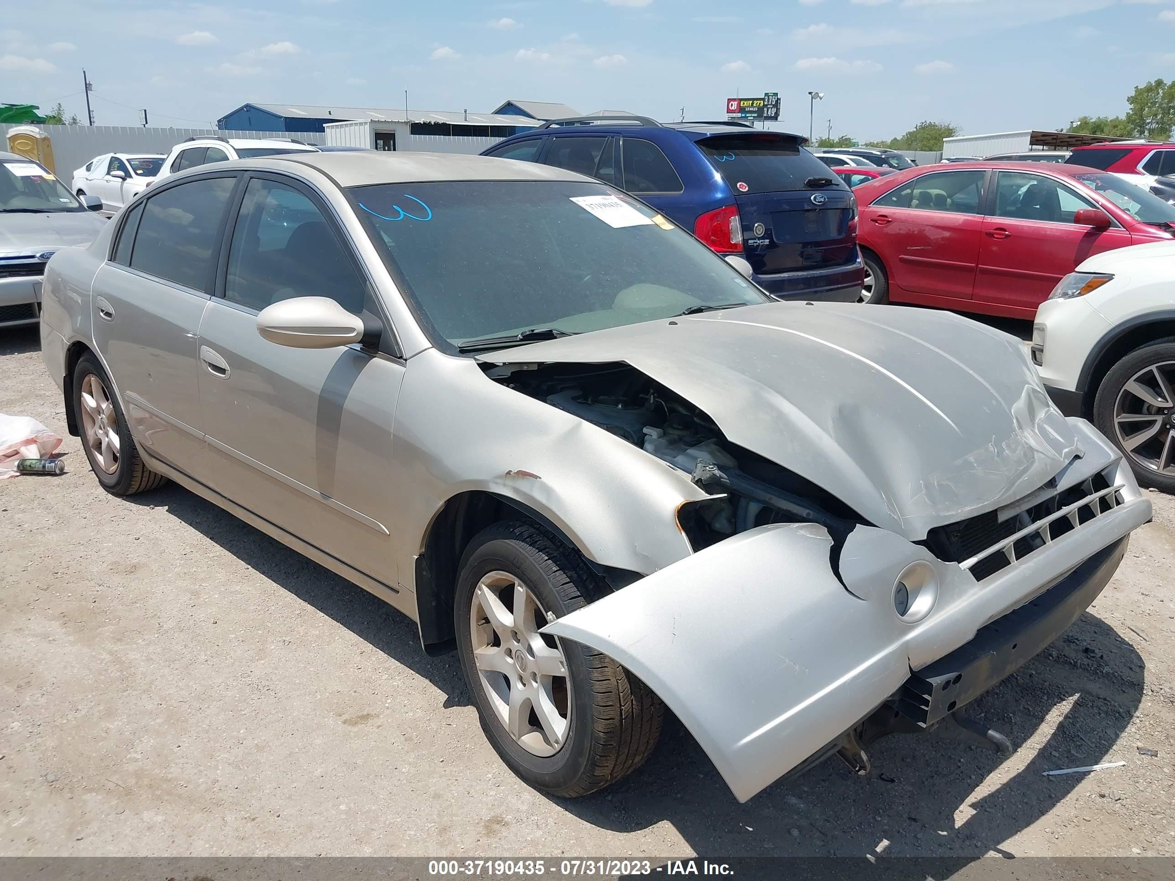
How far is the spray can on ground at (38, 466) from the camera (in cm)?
528.5
